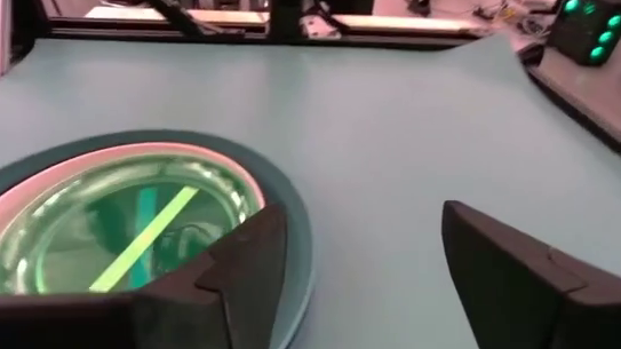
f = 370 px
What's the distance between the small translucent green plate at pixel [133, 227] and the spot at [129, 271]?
40 mm
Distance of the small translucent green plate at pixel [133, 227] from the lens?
264 mm
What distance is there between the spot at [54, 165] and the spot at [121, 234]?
88 mm
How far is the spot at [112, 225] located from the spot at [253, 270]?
226 mm
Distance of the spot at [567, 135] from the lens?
428 mm
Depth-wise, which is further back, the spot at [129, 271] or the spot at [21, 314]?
the spot at [129, 271]
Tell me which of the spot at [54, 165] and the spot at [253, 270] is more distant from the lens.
the spot at [54, 165]
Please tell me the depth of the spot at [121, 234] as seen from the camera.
258 mm
